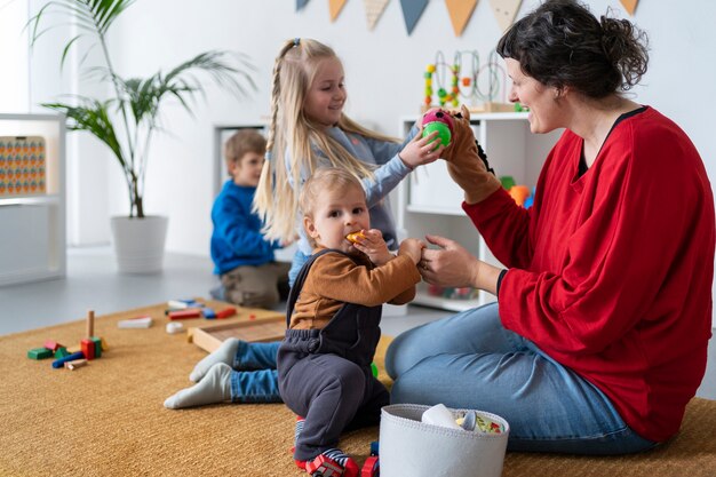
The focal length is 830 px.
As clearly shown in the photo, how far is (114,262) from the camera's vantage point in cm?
461

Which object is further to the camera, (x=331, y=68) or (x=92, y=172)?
(x=92, y=172)

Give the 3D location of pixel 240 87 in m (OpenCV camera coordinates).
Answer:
(-0.64, -0.82, 4.53)

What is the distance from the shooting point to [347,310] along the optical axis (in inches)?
71.9

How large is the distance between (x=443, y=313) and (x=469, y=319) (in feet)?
4.40

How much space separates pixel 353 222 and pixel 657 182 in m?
0.65

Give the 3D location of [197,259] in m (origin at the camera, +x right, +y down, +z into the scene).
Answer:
(-0.92, 0.12, 4.74)

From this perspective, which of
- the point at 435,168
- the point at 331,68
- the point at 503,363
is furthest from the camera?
the point at 435,168

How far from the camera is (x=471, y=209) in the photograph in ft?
6.57

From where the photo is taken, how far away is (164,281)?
4000 mm

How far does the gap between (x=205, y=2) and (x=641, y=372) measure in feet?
12.3

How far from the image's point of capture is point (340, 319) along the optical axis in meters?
1.83

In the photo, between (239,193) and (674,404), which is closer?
(674,404)

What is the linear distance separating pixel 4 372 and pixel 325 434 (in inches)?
46.5

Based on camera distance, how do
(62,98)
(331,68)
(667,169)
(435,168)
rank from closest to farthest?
(667,169)
(331,68)
(435,168)
(62,98)

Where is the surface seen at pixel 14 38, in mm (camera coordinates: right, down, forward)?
(-1956, -1139, 4723)

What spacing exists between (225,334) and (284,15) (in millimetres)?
2164

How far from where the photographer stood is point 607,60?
5.10ft

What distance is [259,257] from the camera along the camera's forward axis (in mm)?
3666

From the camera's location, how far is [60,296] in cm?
362

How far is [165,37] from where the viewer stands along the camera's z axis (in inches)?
193

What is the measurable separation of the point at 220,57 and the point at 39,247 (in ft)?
4.71

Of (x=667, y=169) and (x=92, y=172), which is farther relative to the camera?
(x=92, y=172)
